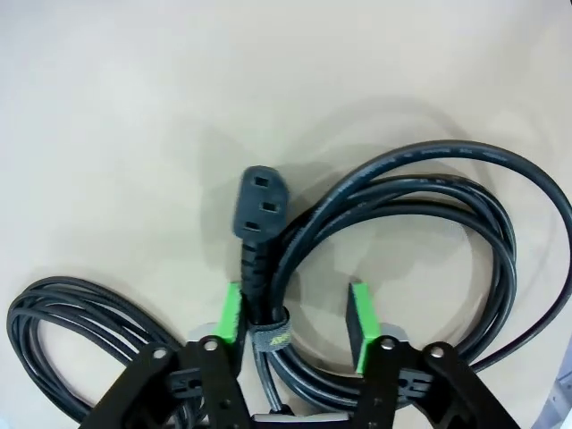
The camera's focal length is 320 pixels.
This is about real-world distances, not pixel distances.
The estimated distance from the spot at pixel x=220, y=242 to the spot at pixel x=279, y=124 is 5.8 cm.
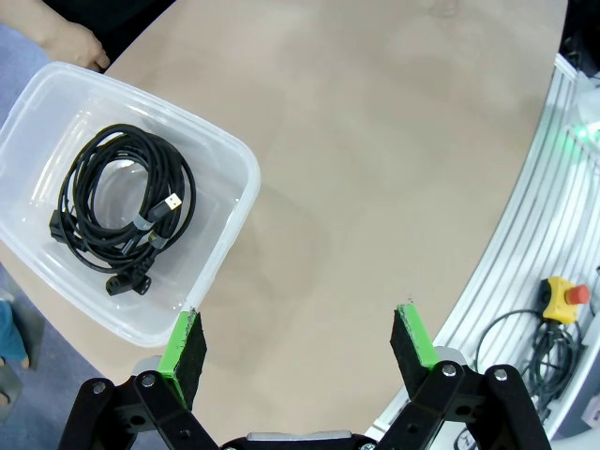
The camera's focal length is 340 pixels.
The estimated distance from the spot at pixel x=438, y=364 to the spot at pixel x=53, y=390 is 171.1 cm.
